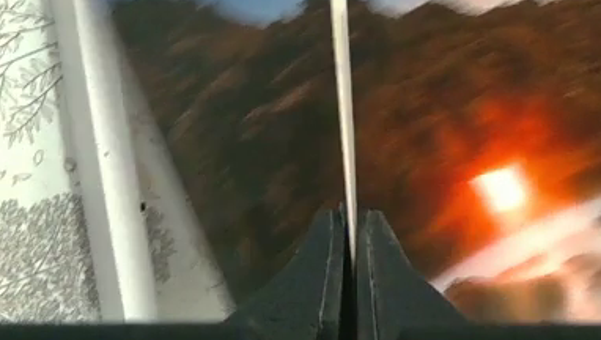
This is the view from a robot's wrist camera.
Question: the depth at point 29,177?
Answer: 0.342m

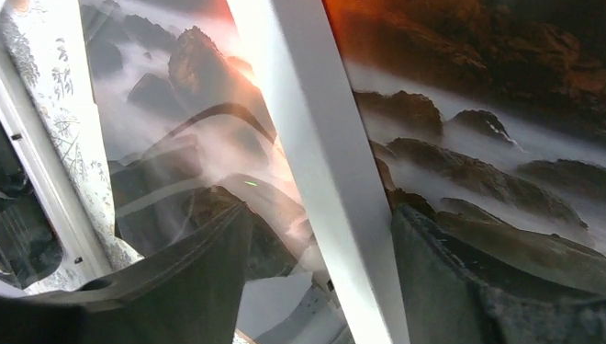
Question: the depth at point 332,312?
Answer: 0.197m

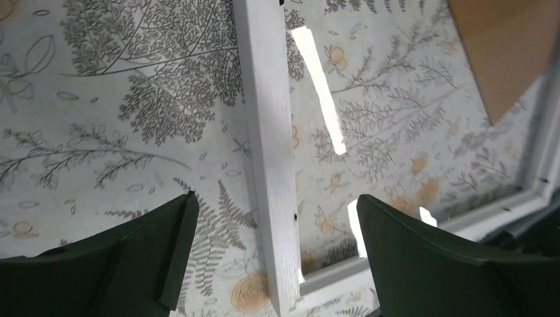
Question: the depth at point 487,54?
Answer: 0.248m

